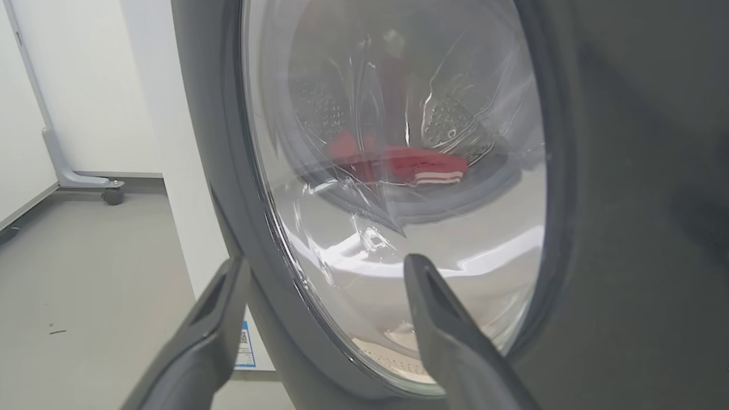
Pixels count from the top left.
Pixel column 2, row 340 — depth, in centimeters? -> roughly 47 cm
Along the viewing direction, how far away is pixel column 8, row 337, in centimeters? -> roughly 48 cm
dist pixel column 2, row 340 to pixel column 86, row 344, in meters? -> roughly 0.11 m
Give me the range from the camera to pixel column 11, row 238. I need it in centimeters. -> roughly 63 cm
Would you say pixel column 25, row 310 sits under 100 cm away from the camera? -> yes
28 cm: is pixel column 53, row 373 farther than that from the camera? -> yes
